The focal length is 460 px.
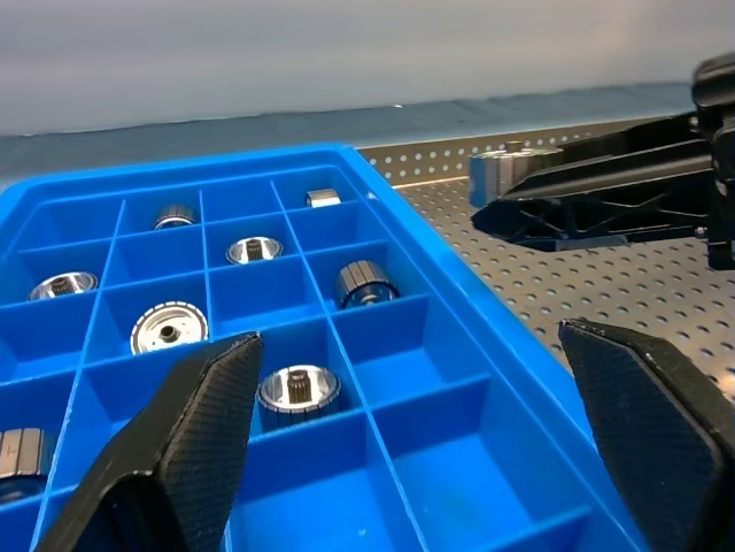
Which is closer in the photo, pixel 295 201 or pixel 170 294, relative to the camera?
pixel 170 294

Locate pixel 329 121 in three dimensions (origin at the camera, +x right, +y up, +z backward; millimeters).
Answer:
(-51, 205, -586)

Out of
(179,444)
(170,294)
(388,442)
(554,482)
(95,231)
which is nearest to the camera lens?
(179,444)

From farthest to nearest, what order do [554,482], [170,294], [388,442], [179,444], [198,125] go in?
[198,125], [170,294], [388,442], [554,482], [179,444]

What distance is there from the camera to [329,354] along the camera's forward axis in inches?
8.45

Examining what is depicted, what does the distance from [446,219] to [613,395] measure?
0.295m

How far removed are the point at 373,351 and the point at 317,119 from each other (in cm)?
44.3

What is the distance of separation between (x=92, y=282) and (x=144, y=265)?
0.035m

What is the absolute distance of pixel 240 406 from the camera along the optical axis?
0.090 m

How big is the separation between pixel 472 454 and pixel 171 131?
0.526 meters

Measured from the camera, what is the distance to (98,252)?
26.4 centimetres

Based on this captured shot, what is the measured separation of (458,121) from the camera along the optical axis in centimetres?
59.0

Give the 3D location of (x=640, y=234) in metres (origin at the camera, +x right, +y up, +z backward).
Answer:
(0.076, 0.013, -0.125)

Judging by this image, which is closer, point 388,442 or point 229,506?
point 229,506

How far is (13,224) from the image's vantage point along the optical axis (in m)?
0.255

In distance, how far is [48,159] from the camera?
0.481 m

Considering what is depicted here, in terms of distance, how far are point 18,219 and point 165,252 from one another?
0.085 m

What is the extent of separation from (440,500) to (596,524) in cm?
5.7

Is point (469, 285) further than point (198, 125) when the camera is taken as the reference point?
No

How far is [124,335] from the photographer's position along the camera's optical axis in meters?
0.235

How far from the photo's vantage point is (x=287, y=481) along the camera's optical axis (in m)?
0.169

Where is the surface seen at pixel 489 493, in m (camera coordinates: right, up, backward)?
(0.046, -0.082, -0.171)

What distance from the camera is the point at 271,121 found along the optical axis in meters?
0.583
